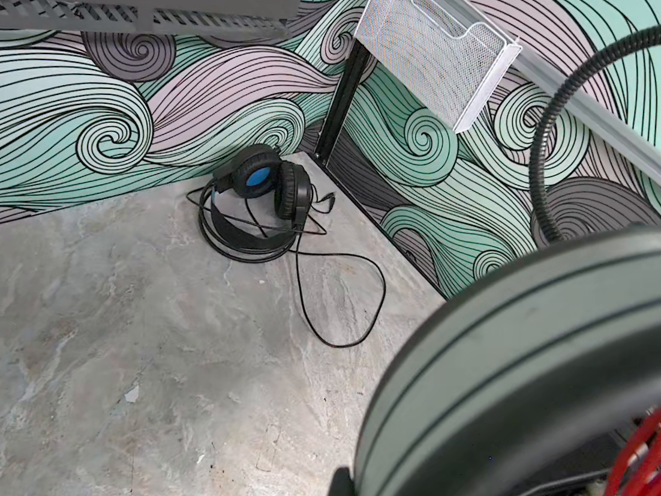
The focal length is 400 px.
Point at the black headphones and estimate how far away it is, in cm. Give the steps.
Position in the image: (255, 173)
Opposite edges: (224, 254), (283, 160)
Apparent span = √((283 - 224)² + (254 - 160)²) = 111 px
Real span ≈ 20.0 cm
Distance = focal length · real span / apparent span = 400 · 20.0 / 111 = 72.1 cm
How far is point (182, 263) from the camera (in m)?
0.65
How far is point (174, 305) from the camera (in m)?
0.60
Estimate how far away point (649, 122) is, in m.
0.60
